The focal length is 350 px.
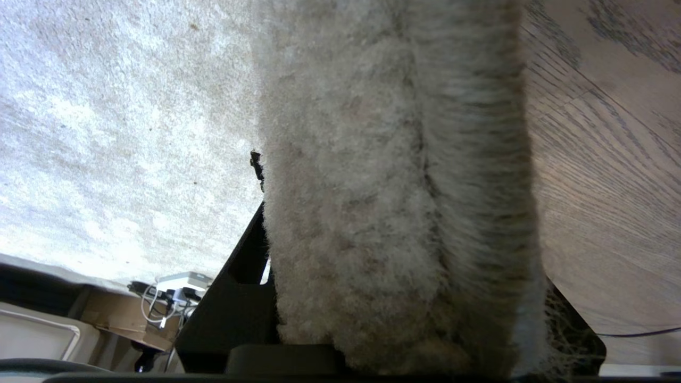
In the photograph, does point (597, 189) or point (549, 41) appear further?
point (597, 189)

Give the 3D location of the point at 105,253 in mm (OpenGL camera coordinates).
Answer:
(-559, -128, -823)

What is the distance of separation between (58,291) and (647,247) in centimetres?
164.9

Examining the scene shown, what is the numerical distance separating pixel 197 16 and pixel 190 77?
6.0cm

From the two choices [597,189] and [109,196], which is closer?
[597,189]

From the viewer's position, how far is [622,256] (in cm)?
42.4

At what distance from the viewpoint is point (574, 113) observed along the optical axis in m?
0.285

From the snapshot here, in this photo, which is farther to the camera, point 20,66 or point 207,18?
point 20,66

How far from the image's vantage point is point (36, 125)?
1.209ft

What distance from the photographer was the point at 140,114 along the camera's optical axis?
1.065ft

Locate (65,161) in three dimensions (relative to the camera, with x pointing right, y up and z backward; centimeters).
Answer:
(-34.4, 5.0, -43.0)

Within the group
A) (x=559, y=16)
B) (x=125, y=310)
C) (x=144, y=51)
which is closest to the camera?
(x=559, y=16)

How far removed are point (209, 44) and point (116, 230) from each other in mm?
542

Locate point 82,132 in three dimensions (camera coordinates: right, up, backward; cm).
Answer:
(-27.6, 7.4, -36.7)

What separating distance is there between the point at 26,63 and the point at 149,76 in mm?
109

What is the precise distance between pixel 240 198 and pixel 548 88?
0.359 metres

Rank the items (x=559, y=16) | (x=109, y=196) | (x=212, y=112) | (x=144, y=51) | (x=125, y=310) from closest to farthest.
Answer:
(x=559, y=16) → (x=144, y=51) → (x=212, y=112) → (x=109, y=196) → (x=125, y=310)

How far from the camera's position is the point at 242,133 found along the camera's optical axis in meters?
0.331

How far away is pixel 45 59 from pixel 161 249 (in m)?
0.507

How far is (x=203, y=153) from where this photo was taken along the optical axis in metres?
0.369

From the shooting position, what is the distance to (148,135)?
35.4cm

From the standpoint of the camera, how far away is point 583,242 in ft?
1.350

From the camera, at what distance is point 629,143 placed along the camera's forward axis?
0.296 metres
